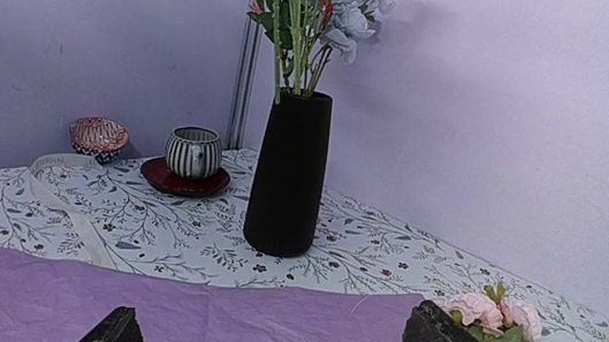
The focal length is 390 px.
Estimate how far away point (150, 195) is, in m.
0.61
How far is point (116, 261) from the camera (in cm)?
41.7
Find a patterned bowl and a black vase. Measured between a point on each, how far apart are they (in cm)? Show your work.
Patterned bowl: pixel (99, 137), depth ~ 69.1 cm
Black vase: pixel (281, 220), depth ~ 48.4 cm
Difference across the image ~ 34.8 cm
Depth difference = 69.1 - 48.4 = 20.7 cm
Distance = sqrt(difference across the image**2 + depth difference**2) = sqrt(34.8**2 + 20.7**2) = 40.5 cm
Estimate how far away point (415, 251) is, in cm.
56.5
